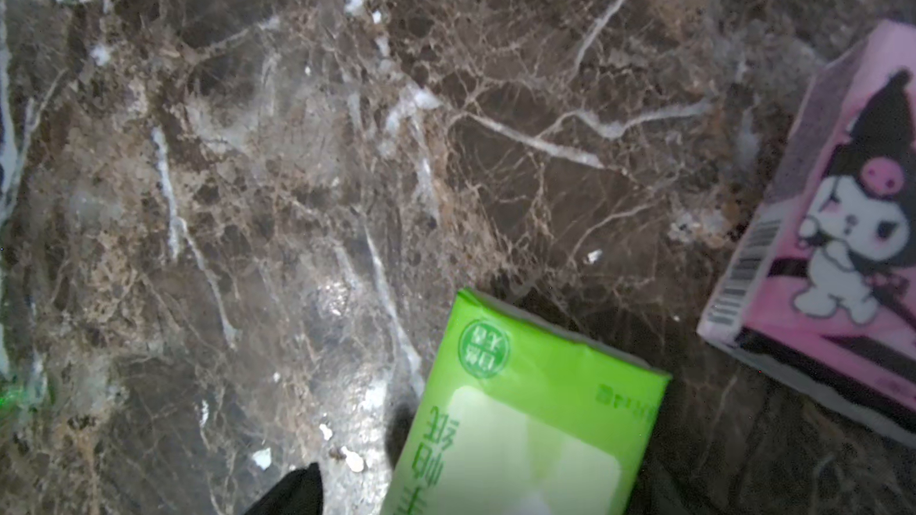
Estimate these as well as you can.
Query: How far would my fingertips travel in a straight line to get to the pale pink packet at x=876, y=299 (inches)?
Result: 3.6 in
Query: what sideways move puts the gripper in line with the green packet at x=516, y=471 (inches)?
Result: 0.3 in right
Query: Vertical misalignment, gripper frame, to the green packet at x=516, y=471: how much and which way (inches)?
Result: 0.5 in up
